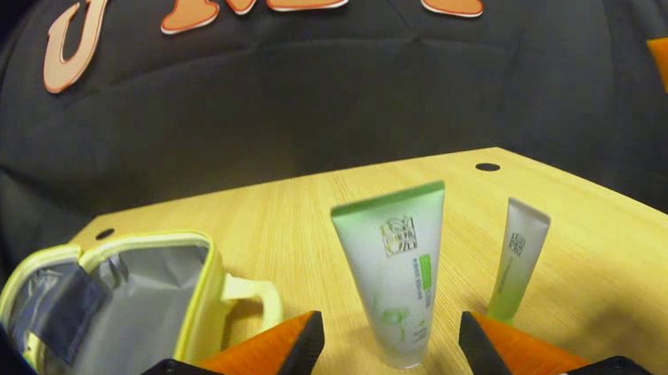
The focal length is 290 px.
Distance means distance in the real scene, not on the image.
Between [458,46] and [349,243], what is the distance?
661 mm

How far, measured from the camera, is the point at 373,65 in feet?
1.85

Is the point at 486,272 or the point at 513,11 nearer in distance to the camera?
the point at 486,272

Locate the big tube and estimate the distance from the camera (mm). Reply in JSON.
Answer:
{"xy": [395, 271], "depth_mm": 124}

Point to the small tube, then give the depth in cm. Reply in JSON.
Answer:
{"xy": [519, 267], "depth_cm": 15.1}

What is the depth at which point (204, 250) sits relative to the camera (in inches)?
11.97

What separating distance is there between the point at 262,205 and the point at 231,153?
0.18 meters

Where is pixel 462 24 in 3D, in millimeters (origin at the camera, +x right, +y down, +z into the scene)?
(279, -449, 523)

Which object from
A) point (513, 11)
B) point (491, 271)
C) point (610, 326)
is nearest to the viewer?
point (610, 326)

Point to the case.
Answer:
(115,298)

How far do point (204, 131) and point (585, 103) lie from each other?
1089 millimetres

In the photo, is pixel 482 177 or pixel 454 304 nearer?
pixel 454 304

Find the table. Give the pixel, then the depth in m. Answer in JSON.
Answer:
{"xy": [604, 262], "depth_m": 0.216}

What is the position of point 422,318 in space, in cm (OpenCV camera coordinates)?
(4.8, 8.7, 14.3)

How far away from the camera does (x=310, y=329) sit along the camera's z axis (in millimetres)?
128

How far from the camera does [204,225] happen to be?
510 mm

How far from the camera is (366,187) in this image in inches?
22.26

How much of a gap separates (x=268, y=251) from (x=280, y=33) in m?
0.47

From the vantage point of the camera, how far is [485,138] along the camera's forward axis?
699mm

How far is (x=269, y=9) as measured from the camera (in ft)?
1.53

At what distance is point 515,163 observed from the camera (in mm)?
575
